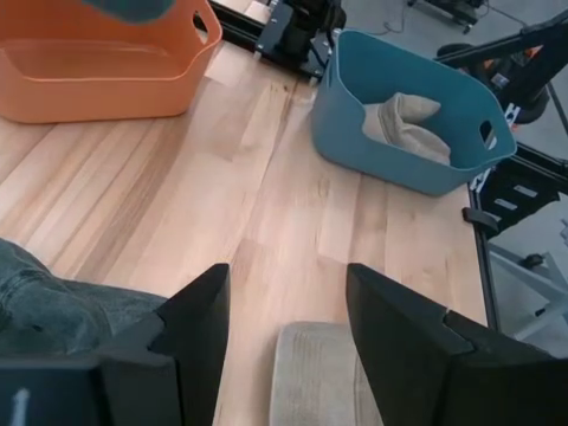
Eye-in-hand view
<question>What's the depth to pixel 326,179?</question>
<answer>21.9 inches.</answer>
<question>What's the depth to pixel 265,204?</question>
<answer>19.2 inches.</answer>
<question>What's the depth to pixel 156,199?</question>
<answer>17.0 inches.</answer>
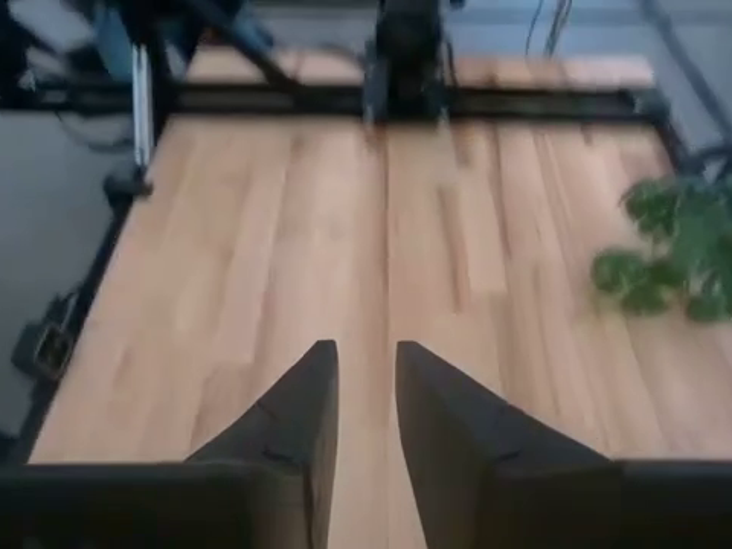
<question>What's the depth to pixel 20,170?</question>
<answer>70.3 inches.</answer>
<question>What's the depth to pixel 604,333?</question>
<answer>21.5 inches.</answer>
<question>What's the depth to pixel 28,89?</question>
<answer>28.4 inches.</answer>
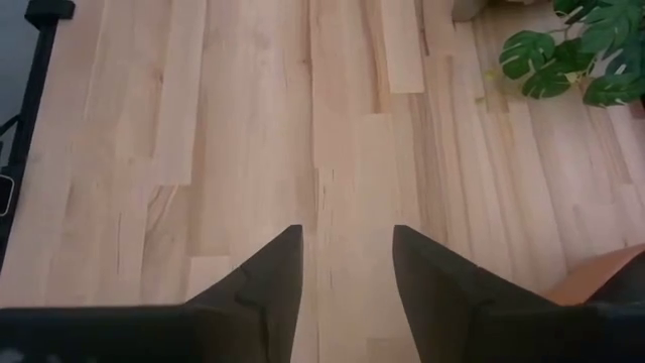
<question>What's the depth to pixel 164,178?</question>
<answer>14.5 inches.</answer>
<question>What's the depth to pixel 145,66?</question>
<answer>16.1 inches.</answer>
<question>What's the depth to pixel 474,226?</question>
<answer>13.6 inches.</answer>
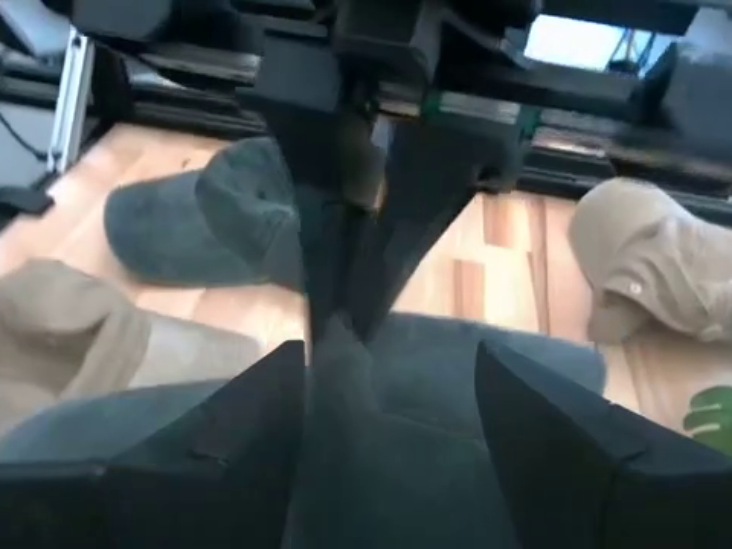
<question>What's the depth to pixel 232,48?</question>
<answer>5.5 inches.</answer>
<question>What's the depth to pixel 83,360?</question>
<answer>11.5 inches.</answer>
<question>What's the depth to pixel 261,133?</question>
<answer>22.5 inches.</answer>
